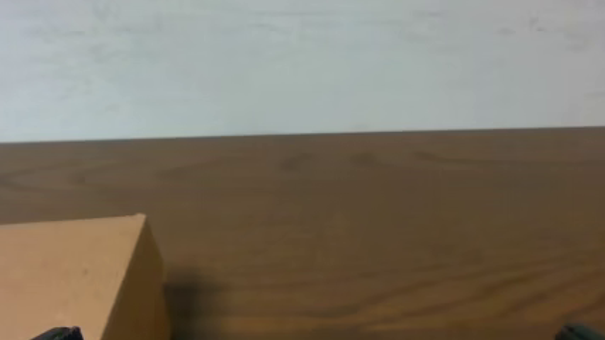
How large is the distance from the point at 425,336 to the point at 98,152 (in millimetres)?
464

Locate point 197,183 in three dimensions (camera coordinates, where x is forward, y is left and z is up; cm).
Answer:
(51.3, 11.6, -1.5)

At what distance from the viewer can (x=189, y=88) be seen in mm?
600

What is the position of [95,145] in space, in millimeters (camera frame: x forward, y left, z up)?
(608, 272, 32)

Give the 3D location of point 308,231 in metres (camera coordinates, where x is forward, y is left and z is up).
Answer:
(0.426, -0.005, -0.058)

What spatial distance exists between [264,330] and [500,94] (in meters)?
0.465

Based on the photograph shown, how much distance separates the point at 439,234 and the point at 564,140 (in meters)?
0.299

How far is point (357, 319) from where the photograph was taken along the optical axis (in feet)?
1.076

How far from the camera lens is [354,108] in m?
0.617

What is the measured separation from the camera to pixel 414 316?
0.330 metres

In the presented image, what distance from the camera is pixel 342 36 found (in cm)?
57.4

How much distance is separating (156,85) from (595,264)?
52.0cm

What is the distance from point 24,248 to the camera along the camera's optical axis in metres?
0.241

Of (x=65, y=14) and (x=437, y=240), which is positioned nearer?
(x=437, y=240)

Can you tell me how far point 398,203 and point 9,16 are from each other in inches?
19.81

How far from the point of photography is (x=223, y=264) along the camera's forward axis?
38.7cm

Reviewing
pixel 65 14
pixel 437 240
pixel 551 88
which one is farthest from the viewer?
pixel 551 88

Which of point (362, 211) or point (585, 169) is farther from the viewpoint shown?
point (585, 169)

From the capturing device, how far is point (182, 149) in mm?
591

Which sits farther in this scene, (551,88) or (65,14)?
(551,88)

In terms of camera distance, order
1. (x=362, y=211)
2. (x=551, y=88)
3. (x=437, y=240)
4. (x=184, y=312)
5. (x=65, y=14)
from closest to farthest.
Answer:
(x=184, y=312), (x=437, y=240), (x=362, y=211), (x=65, y=14), (x=551, y=88)

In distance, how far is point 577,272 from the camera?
0.368 metres

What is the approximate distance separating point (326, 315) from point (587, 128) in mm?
514
